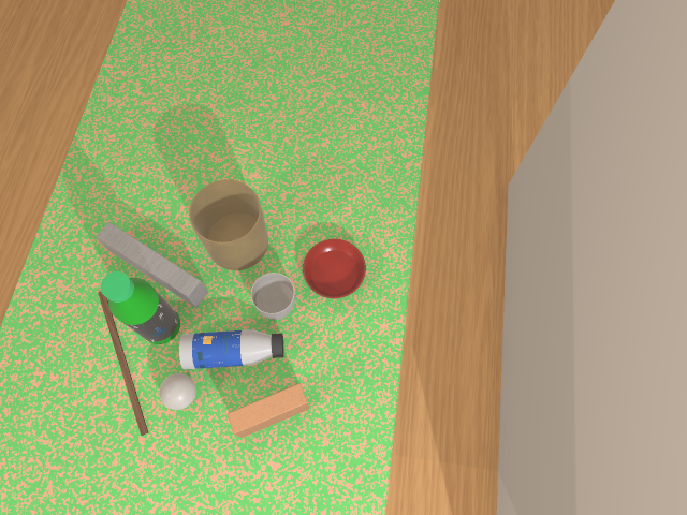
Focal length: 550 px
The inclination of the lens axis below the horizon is 68 deg.
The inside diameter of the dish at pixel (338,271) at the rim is 81 mm.
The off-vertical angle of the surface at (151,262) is 90 deg.
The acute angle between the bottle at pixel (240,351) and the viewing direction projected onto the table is 85 deg.
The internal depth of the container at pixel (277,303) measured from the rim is 28 mm.
